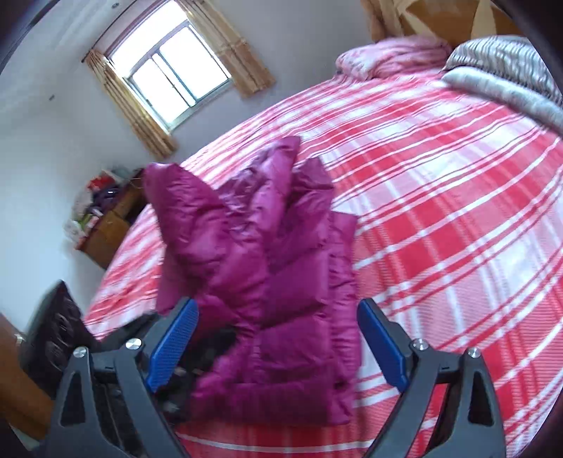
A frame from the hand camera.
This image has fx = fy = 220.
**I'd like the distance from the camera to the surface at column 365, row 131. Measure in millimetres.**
352

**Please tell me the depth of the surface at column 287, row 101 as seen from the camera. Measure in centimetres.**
109.4

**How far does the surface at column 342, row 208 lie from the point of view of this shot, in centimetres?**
24.6

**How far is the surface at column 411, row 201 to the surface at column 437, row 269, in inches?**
3.5

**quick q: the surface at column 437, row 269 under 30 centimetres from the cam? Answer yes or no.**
Yes.

